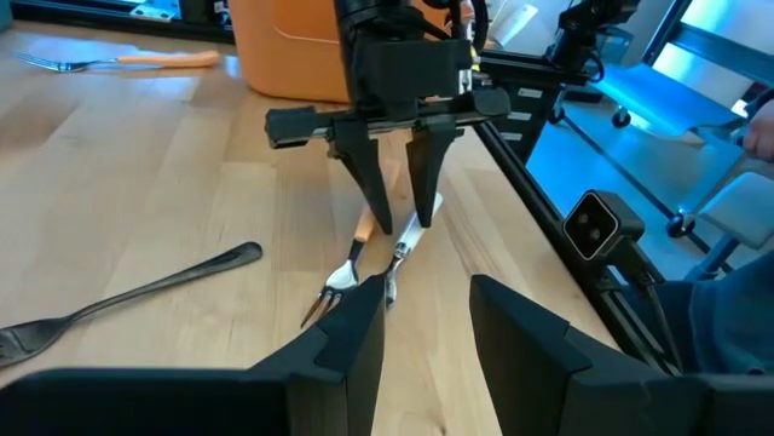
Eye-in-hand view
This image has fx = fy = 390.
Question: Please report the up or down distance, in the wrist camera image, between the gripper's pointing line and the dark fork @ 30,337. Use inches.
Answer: 2.7 inches down

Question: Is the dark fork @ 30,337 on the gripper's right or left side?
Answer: left

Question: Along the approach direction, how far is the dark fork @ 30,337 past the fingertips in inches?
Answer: approximately 2.8 inches

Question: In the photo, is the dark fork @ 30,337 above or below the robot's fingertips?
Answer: below

